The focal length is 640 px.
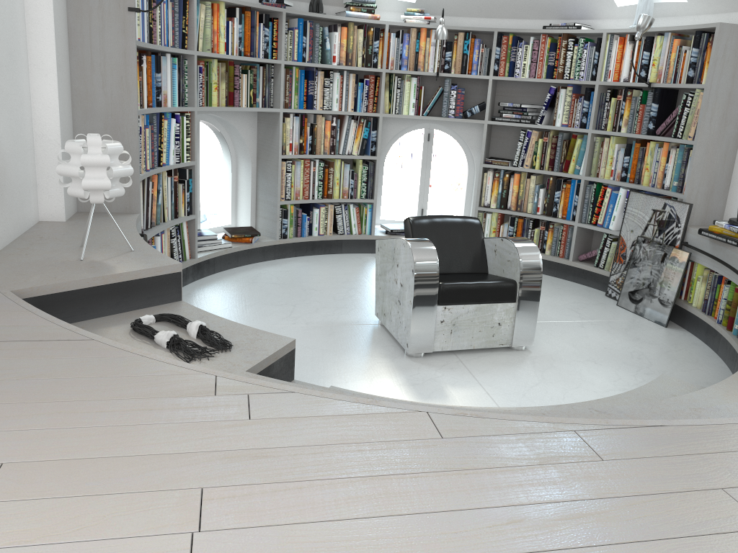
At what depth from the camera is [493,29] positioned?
5.43 metres

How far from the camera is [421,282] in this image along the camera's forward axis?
11.7ft

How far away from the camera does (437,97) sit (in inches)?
224

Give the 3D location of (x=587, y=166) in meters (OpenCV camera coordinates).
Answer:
(1.79, -0.75, 5.25)

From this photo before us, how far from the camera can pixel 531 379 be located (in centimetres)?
351

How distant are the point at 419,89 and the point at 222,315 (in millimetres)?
2820

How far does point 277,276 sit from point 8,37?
2.63 metres

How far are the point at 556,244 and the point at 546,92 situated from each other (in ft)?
4.44

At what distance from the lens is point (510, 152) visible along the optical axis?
233 inches

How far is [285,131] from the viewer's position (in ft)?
17.5

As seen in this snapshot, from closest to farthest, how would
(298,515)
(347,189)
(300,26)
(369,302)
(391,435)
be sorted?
(298,515), (391,435), (369,302), (300,26), (347,189)

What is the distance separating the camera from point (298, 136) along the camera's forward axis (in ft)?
17.9

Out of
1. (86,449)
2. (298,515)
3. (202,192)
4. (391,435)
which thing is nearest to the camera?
(298,515)

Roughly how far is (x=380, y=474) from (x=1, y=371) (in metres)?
1.07

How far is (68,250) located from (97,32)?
1.33 metres

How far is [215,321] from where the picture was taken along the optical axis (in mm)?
2621

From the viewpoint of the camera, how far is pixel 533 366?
12.1 ft

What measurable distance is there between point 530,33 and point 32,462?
16.9 ft

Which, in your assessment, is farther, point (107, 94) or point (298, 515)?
point (107, 94)

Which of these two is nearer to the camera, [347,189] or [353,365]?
[353,365]

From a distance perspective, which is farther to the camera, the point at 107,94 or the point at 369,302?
the point at 369,302

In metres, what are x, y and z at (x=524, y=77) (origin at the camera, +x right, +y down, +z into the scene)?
(1.33, -1.54, 5.45)

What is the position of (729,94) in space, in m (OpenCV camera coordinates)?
(2.45, -1.11, 4.35)
